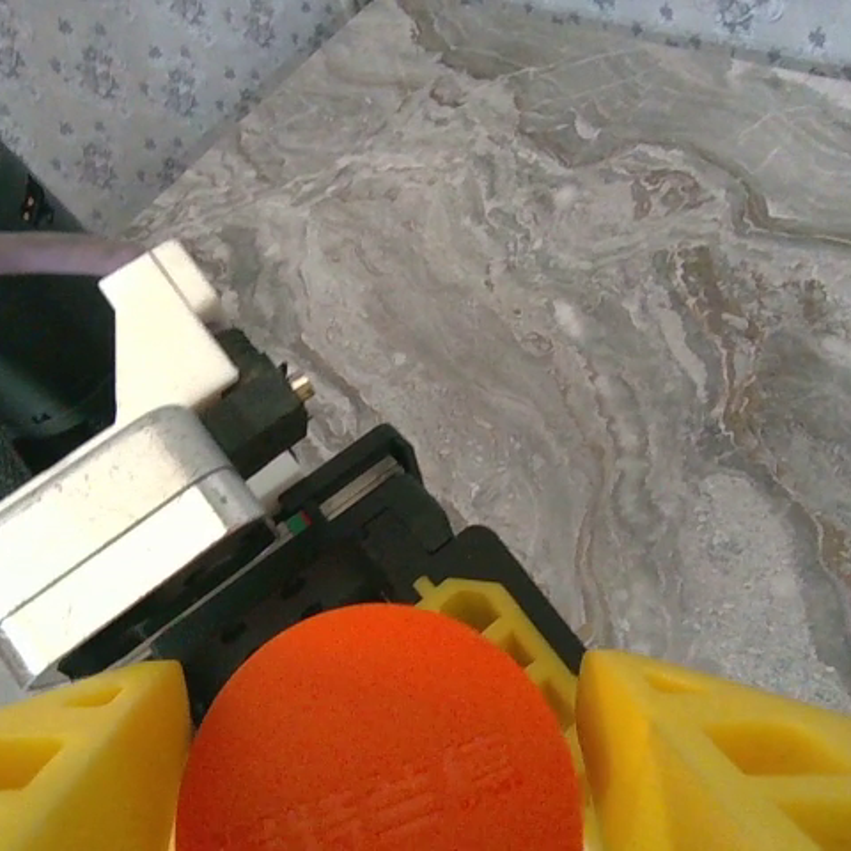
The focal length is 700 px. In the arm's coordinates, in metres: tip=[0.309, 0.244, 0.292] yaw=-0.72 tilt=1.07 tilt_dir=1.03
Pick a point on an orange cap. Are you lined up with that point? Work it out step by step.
Orange cap: pixel (378, 727)
Spot straight below the gripper: (382, 688)
Error right in the image ≈ 0.001 m
Error up in the image ≈ -0.006 m
Image right, in the arm's axes = (cos(yaw), sin(yaw)) = (cos(-0.72), sin(-0.72)) = (0.752, -0.659)
Image up, in the arm's axes = (-sin(yaw), cos(yaw)) = (0.659, 0.752)
Move = error right × image right + error up × image up = 0.001 × (0.752, -0.659) + (-0.006) × (0.659, 0.752) = (-0.003, -0.005) m
Target = tip + move = (0.309, 0.244) + (-0.003, -0.005) = (0.306, 0.239) m
Length of the move = √((-0.003)² + (-0.005)²) = 0.006 m
Lined up (within 0.02 m)? 0.006 < 0.02, so yes
